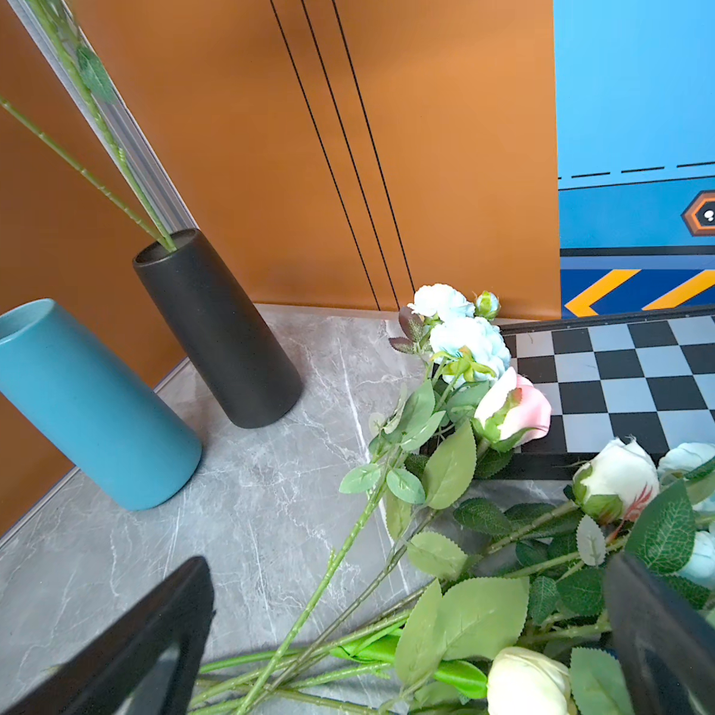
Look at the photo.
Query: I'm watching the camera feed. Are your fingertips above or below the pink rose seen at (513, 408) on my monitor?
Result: Below
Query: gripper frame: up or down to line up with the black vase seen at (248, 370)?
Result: Down
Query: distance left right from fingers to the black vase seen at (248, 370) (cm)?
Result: 17.9 cm to the left
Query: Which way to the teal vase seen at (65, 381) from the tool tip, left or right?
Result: Left
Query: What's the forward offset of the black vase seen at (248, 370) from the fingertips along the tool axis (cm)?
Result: Around 32.0 cm
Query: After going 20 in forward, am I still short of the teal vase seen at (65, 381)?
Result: No
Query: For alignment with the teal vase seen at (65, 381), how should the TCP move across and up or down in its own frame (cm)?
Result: 30.0 cm to the left, then 9.1 cm down
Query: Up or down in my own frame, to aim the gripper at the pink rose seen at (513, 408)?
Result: Down
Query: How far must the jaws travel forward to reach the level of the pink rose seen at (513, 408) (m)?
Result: Around 0.195 m
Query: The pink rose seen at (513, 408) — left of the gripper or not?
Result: No
